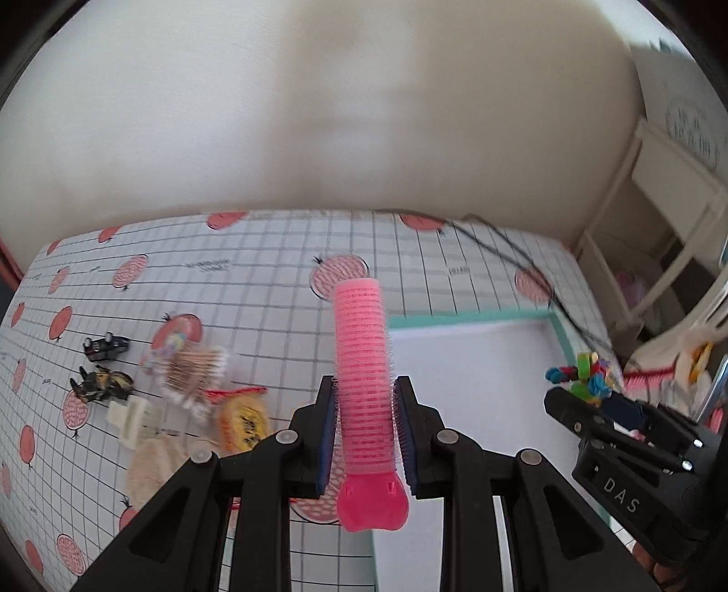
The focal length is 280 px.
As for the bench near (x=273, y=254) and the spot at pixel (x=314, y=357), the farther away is the bench near (x=273, y=254).
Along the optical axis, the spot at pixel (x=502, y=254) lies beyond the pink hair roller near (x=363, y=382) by 22.0 cm.
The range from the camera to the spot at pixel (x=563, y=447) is 19.4 cm.
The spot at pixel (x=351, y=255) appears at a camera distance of 31.9 cm.
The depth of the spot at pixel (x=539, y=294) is 30.0 cm.
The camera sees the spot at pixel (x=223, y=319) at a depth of 26.6 cm.
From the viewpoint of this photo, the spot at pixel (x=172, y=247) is 32.7 cm away.
